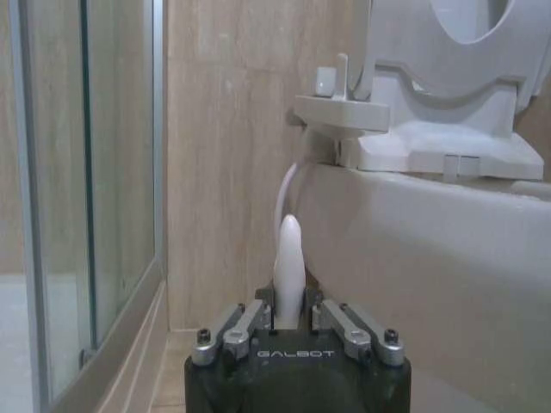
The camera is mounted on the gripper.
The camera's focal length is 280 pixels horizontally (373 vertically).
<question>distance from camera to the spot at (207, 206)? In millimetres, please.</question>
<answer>About 772 millimetres.</answer>
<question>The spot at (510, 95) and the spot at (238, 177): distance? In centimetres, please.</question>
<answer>About 60.7 centimetres.</answer>
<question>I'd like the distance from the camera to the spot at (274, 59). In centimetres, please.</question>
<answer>About 74.6 centimetres.</answer>
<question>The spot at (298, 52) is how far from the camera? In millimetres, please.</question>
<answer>About 760 millimetres.</answer>
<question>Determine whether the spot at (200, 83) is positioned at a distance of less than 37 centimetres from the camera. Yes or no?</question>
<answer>No.</answer>
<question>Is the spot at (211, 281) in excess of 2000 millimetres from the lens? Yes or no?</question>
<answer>No.</answer>
